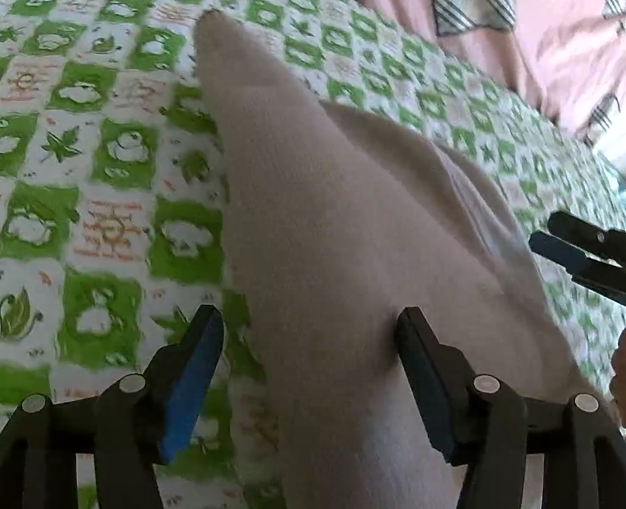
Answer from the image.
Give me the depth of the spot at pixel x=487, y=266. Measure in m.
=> Approximately 0.202 m.
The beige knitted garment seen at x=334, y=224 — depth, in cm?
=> Approximately 14.5 cm.
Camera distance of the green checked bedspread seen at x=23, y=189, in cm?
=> Approximately 14.0 cm.
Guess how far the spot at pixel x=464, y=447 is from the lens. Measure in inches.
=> Approximately 2.6 in.
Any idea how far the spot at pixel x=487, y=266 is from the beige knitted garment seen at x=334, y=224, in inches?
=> Approximately 4.5 in.
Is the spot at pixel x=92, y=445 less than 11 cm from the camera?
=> Yep.
